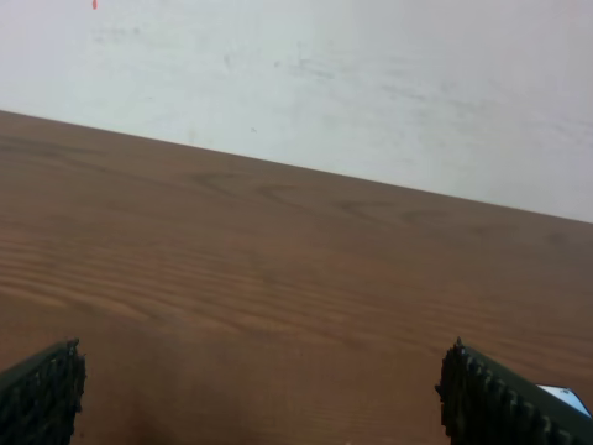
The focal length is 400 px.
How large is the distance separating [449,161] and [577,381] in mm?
365

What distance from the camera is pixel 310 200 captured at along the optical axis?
543 mm

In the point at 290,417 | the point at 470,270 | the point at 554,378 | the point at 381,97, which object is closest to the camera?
the point at 290,417

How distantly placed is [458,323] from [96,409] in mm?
324

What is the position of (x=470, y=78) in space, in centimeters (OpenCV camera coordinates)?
(24.3, -20.3, 58.2)

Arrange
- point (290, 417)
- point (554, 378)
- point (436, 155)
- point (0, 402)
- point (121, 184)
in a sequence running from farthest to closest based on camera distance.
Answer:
point (436, 155), point (121, 184), point (554, 378), point (290, 417), point (0, 402)

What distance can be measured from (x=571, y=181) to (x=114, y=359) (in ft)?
2.399

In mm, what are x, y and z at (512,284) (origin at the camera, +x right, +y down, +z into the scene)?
(251, 73, 487)

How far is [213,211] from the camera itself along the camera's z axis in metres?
0.459

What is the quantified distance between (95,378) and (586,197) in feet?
2.562

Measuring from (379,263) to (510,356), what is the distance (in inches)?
5.86

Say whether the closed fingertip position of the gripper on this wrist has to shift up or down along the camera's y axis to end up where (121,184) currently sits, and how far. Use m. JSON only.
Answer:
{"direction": "up", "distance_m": 0.078}

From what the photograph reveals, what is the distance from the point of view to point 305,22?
52.6 cm

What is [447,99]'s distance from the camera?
1.956ft

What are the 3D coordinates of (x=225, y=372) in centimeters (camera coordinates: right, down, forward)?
(-5.1, 10.7, 28.3)

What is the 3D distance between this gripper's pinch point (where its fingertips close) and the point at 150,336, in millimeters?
227

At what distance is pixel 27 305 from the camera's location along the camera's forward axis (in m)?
0.284

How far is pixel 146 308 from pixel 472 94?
53.1 cm

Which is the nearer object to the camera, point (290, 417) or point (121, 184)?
point (290, 417)

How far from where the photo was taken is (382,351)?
342 mm

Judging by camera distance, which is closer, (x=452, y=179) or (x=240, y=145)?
(x=240, y=145)

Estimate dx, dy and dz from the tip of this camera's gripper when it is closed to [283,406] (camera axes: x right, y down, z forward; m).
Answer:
(-0.001, 0.092, 0.179)

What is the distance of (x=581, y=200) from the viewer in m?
0.712

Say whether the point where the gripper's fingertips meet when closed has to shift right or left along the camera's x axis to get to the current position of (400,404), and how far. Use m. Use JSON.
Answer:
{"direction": "right", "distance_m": 0.085}

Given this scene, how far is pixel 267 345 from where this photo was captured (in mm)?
314

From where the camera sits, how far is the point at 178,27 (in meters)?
0.516

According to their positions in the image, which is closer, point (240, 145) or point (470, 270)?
point (470, 270)
